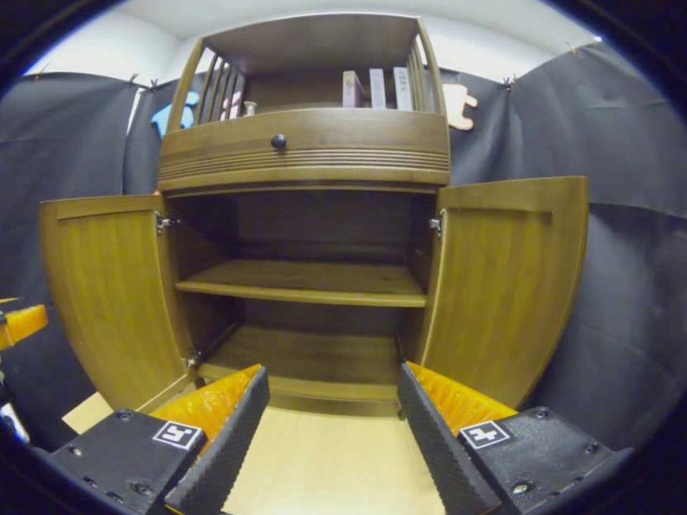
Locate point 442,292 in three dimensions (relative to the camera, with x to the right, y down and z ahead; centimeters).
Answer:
(16.5, 6.5, 40.9)

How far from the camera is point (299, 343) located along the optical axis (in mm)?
764

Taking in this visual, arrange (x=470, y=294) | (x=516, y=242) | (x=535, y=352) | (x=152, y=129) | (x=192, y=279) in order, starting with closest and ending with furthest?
(x=535, y=352)
(x=516, y=242)
(x=470, y=294)
(x=192, y=279)
(x=152, y=129)

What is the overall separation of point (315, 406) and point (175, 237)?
1.982 feet

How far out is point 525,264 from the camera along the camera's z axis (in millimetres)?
205

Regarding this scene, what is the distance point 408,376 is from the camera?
0.13 m

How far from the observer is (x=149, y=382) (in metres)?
0.38

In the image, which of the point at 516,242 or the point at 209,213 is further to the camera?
the point at 209,213

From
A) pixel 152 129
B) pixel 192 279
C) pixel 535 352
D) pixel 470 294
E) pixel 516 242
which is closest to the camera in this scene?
pixel 535 352

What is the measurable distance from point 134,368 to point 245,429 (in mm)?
476

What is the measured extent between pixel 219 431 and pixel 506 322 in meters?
0.27

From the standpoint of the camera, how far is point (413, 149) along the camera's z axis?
15.52 inches

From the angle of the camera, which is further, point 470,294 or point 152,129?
point 152,129

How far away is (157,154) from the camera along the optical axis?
826 millimetres

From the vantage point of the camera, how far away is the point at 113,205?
1.011 feet

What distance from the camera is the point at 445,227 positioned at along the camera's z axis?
0.39 m

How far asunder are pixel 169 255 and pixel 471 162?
1.10 meters

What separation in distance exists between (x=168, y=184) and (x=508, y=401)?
2.190ft

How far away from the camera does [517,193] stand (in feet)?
0.69

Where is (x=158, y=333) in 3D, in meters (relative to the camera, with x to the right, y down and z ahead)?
(-0.396, 0.181, 0.432)

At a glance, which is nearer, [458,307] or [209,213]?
[458,307]

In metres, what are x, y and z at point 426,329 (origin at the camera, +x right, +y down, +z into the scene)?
(0.159, 0.152, 0.457)

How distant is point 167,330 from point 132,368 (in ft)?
0.45
